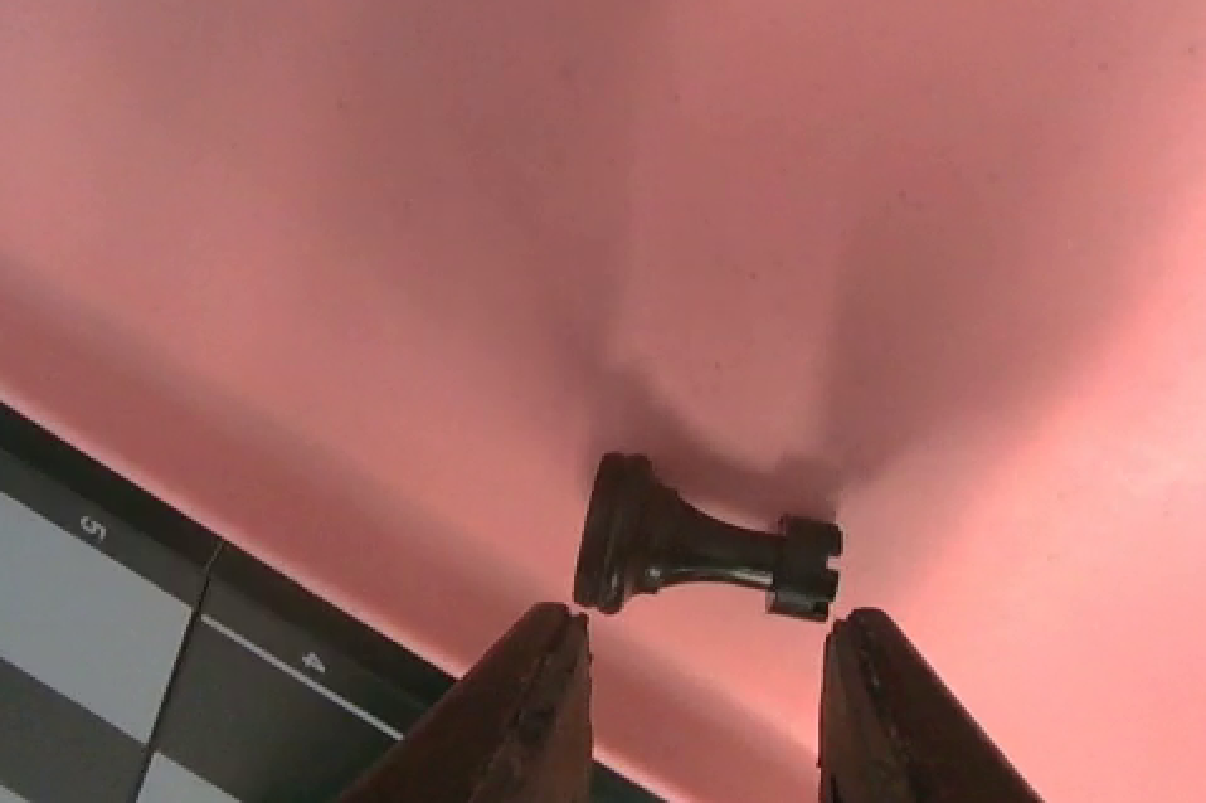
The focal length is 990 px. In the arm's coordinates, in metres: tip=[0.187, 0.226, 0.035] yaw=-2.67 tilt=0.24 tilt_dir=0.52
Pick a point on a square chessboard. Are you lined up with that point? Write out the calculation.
Square chessboard: at (132, 703)
Where the gripper would land: (750, 566)
Offset right in the image ≈ -0.088 m
Offset up in the image ≈ -0.038 m
Image right, in the arm's axes = (cos(yaw), sin(yaw)) = (cos(-2.67), sin(-2.67)) = (-0.891, -0.454)
Image up, in the arm's axes = (-sin(yaw), cos(yaw)) = (0.454, -0.891)
Move = offset right · image right + offset up · image up = -0.088 · (-0.891, -0.454) + (-0.038) · (0.454, -0.891) = (0.061, 0.074) m
New position = tip + move = (0.187, 0.226) + (0.061, 0.074) = (0.248, 0.300) m
Length of the move = √(0.061² + 0.074²) = 0.096 m
Lined up (within 0.02 m)? 0.096 ≥ 0.02, so no
